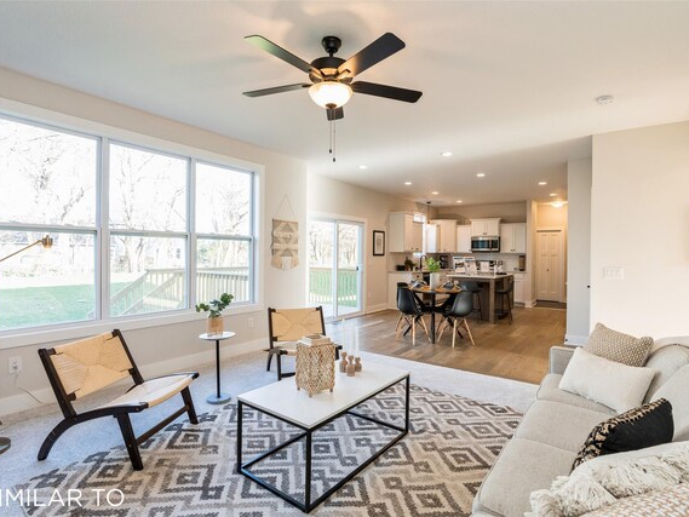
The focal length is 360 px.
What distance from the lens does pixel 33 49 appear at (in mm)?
2551

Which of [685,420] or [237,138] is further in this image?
[237,138]

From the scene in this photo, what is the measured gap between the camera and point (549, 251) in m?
9.41

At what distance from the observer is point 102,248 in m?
3.44

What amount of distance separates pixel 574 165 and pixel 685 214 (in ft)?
5.75

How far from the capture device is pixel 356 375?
2467mm

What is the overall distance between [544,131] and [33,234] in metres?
5.10

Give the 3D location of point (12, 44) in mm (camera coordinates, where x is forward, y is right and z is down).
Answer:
(2499, -2257, -1461)

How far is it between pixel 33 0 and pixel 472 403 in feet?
13.1

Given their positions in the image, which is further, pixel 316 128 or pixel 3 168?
pixel 316 128

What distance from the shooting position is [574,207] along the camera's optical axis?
498 centimetres

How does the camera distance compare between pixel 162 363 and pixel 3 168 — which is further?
pixel 162 363

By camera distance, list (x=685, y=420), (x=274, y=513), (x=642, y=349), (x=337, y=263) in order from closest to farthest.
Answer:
(x=685, y=420) → (x=274, y=513) → (x=642, y=349) → (x=337, y=263)

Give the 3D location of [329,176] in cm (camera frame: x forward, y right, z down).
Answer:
(652, -26, -151)

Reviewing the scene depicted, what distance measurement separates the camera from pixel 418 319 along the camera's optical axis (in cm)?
559

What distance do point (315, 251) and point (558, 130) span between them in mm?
4275

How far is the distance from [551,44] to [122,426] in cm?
356

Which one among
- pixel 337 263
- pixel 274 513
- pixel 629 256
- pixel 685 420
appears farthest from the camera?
pixel 337 263

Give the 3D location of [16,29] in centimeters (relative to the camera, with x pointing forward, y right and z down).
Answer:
(233, -208, -145)

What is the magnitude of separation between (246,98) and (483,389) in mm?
3477

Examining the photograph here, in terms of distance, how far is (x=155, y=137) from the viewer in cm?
377

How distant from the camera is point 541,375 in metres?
3.63

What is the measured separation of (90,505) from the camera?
1822 millimetres
